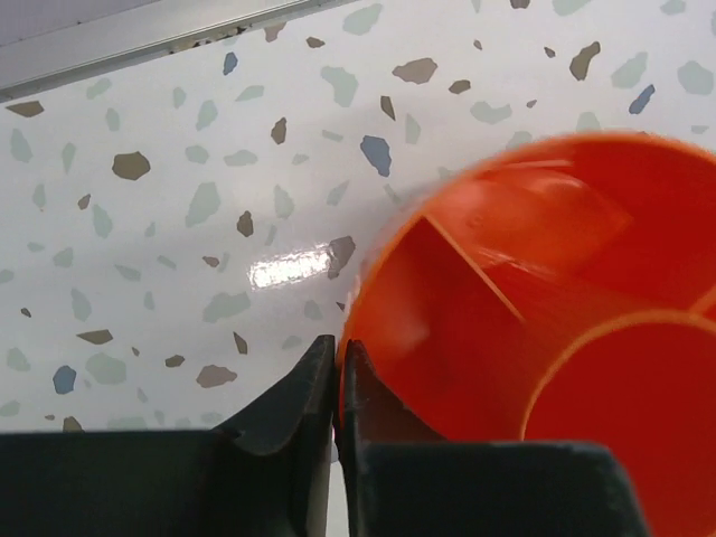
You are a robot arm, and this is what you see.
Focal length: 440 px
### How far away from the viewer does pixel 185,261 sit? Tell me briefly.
Around 220 mm.

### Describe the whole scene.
A dark two-fingered gripper reaches in from the bottom, with its tips at the edge of a round, hollow orange plastic object. The object rests on a white speckled surface with grey, brown and blue flecks. A metallic strip runs along the top left.

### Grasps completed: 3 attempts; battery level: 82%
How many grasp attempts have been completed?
3 attempts

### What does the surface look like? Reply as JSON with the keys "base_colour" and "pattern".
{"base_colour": "white", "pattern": "speckled"}

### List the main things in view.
Orange plastic object, black gripper fingers, speckled surface, metallic strip

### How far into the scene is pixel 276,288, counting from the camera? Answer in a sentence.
Its depth is about 220 mm.

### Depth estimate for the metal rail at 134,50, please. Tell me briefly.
Roughly 214 mm from the viewpoint.

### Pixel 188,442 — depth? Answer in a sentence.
The camera is 33 mm from pixel 188,442.

